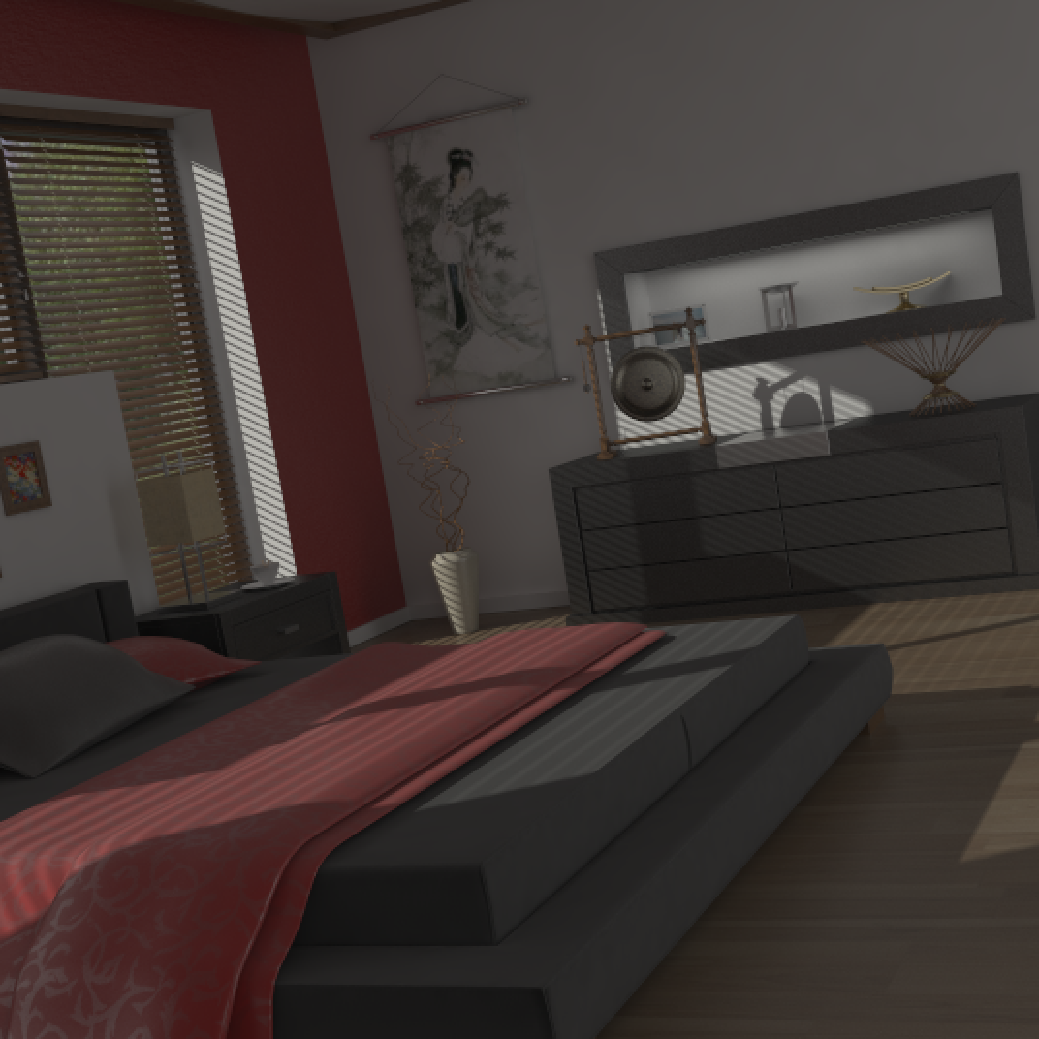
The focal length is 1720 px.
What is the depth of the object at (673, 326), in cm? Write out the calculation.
Edge pixels: (652, 326), (706, 326)
Real span: about 21.1 cm
Span in pixels = 706 - 652 = 54 px
Distance from the camera = focal length * real span / span in pixels = 1720 * 21.1 / 54 = 672.1 cm
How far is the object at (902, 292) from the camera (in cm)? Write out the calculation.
Edge pixels: (854, 289), (949, 272)
Real span: about 35.6 cm
Span in pixels = sqrt((949 - 854)^2 + (289 - 272)^2) = 97 px
Distance from the camera = focal length * real span / span in pixels = 1720 * 35.6 / 97 = 631.3 cm
